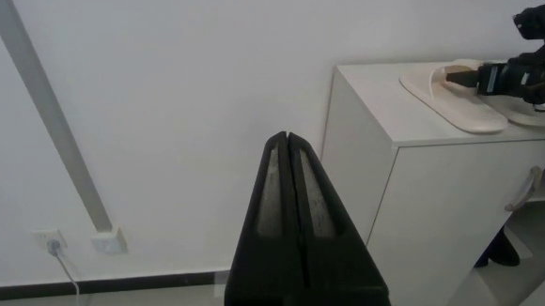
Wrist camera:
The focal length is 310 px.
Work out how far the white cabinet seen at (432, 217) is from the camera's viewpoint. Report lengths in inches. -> 17.1in or so.
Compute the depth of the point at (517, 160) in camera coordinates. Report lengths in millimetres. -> Roughly 385mm from the viewpoint.
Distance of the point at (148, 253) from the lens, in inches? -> 31.2in or so.
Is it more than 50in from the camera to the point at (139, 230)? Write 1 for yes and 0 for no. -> 0
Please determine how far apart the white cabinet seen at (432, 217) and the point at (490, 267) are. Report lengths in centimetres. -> Roughly 54.2cm.
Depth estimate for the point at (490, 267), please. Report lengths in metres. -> About 0.806m from the camera.
